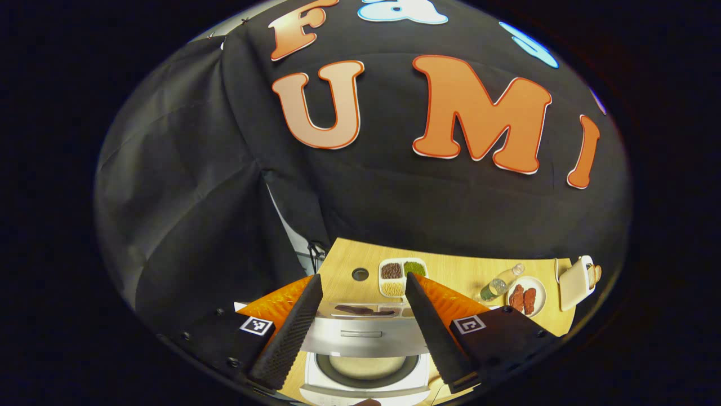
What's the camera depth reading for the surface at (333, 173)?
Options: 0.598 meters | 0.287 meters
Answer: 0.598 meters
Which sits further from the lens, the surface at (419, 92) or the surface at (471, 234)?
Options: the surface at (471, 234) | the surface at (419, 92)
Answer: the surface at (471, 234)
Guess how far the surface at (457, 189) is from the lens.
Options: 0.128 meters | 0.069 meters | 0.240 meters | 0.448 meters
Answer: 0.448 meters
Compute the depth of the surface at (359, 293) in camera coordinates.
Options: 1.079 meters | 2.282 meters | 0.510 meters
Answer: 0.510 meters
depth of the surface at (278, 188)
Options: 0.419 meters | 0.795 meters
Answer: 0.795 meters
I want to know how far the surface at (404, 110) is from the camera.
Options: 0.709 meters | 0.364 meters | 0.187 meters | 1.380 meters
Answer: 0.364 meters
